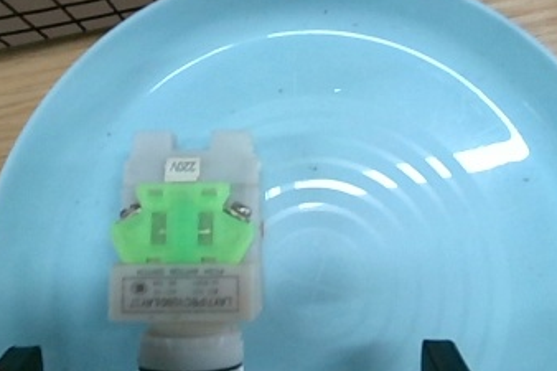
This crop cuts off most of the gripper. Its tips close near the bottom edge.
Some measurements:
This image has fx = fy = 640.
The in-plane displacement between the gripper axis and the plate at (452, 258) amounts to 6cm to the right and 2cm up.
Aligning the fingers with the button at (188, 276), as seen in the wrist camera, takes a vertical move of 2cm up.
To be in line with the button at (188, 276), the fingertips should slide 1cm to the left.
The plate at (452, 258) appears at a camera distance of 19cm.
